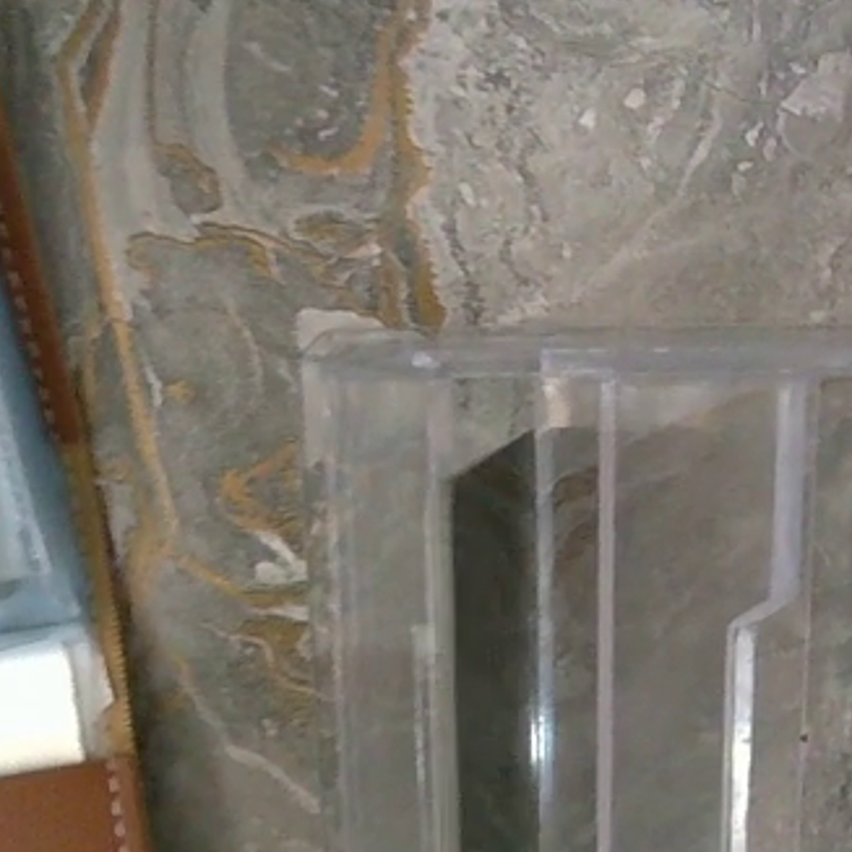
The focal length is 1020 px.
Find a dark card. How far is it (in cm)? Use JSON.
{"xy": [496, 691], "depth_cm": 15.1}
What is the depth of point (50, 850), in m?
0.137
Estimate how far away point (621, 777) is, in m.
0.155
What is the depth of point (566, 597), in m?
0.149
